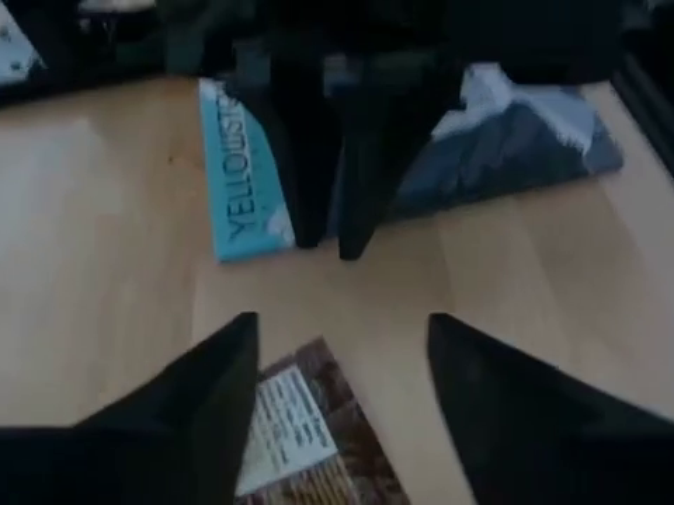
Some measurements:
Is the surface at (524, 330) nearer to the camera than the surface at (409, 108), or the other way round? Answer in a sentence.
Between the surface at (409, 108) and the surface at (524, 330), the one more in the foreground is the surface at (409, 108).

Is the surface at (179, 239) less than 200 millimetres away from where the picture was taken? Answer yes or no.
No

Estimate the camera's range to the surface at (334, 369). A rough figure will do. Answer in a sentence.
Measured from the camera, the surface at (334, 369) is 201 millimetres away.

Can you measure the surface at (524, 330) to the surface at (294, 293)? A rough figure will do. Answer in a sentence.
The actual distance between the surface at (524, 330) and the surface at (294, 293) is close to 105 millimetres.

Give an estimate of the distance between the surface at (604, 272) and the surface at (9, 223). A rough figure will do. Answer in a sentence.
The surface at (604, 272) and the surface at (9, 223) sit about 340 millimetres from each other.

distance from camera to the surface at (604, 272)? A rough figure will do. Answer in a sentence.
The z-distance from the camera to the surface at (604, 272) is 212 millimetres.

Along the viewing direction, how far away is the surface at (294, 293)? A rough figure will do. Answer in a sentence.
The camera sees the surface at (294, 293) at a depth of 225 millimetres.

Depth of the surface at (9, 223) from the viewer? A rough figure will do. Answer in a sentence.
The surface at (9, 223) lies at roughly 278 millimetres from the camera.

